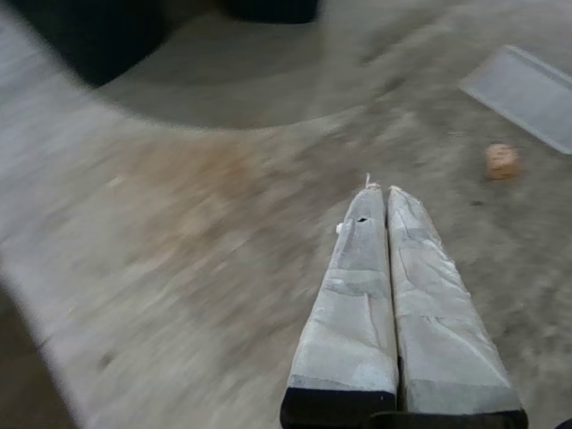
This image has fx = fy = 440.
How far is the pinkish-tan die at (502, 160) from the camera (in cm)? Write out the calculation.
True size ≈ 6.5 cm
Edges: (502, 144), (502, 179)
Apparent size = 179 − 144 = 35 px
Distance = focal length × true size / apparent size = 440 × 6.5 / 35 = 81.7 cm
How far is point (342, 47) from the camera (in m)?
1.03
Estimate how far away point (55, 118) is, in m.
0.95
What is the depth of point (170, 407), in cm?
66.6
